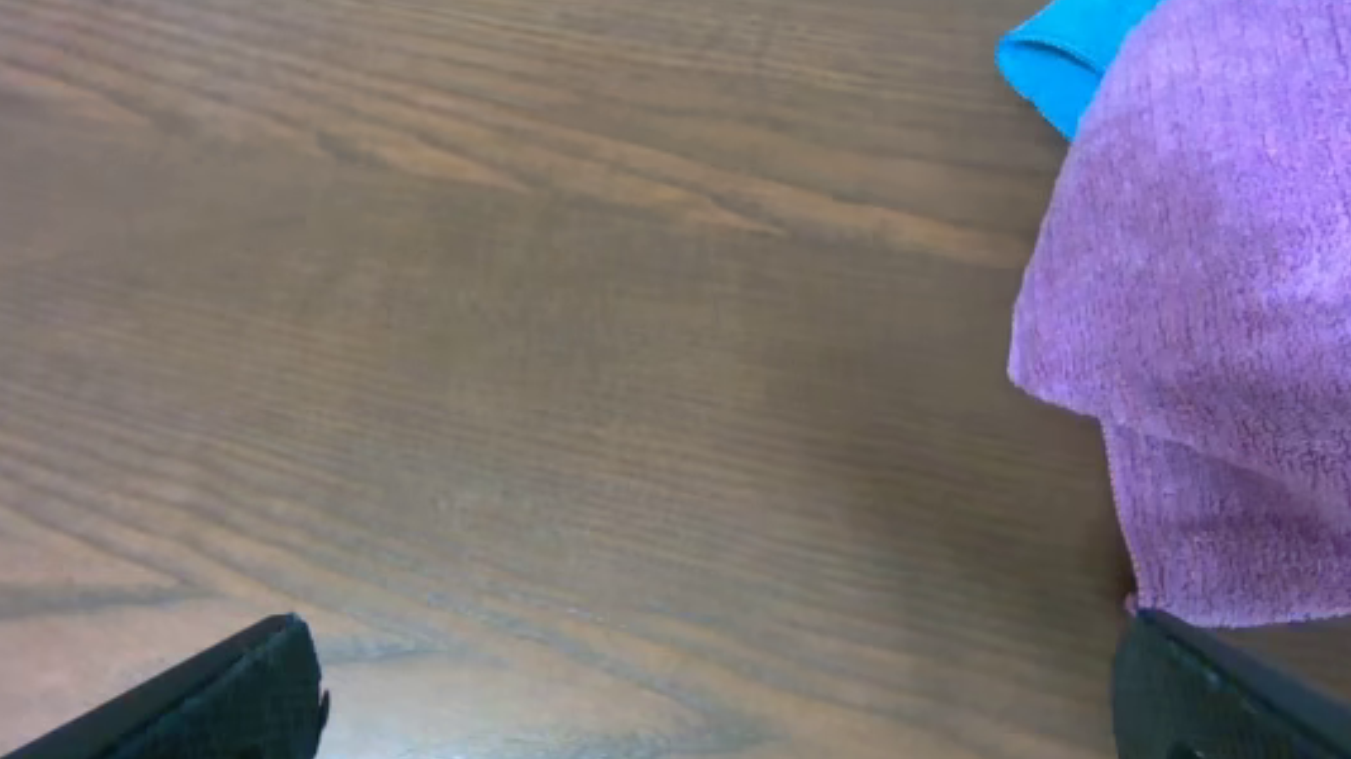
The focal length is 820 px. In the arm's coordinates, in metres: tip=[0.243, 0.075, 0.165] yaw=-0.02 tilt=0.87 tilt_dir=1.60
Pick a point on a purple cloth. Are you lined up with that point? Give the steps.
Purple cloth: at (1240, 304)
Where the gripper would land if lowered vertically: (736, 733)
Gap right in the picture ~ 0.159 m
Gap up in the picture ~ 0.121 m
Picture right, in the arm's axes = (cos(yaw), sin(yaw)) = (cos(-0.02), sin(-0.02)) = (1.000, -0.020)
Picture up, in the arm's axes = (-sin(yaw), cos(yaw)) = (0.020, 1.000)
Move = gap right * picture right + gap up * picture up = 0.159 * (1.000, -0.020) + 0.121 * (0.020, 1.000) = (0.161, 0.118) m
Goal = tip + move = (0.243, 0.075) + (0.161, 0.118) = (0.404, 0.193) m
Distance to move = sqrt(0.161**2 + 0.118**2) = 0.200 m
Lined up (within 0.02 m)? 0.200 >= 0.02, so no
